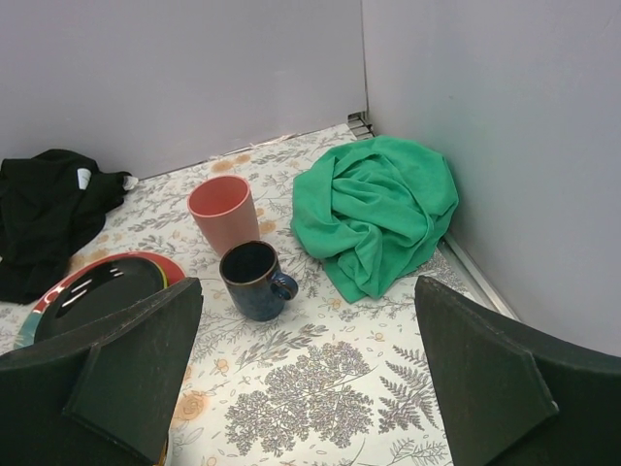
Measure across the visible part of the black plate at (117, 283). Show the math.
True size ≈ 14.1 cm
Edge pixels: (43, 314), (158, 268)
Size in the image = √((158 - 43)² + (314 - 268)²) = 124 px
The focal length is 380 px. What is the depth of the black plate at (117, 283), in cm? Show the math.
Depth = focal length · true size / size in the image = 380 · 14.1 / 124 = 43.2 cm
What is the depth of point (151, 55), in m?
0.609
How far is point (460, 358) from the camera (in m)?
0.104
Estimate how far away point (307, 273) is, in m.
0.491
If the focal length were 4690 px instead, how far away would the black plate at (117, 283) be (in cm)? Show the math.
Depth = focal length · true size / size in the image = 4690 · 14.1 / 124 = 533.3 cm
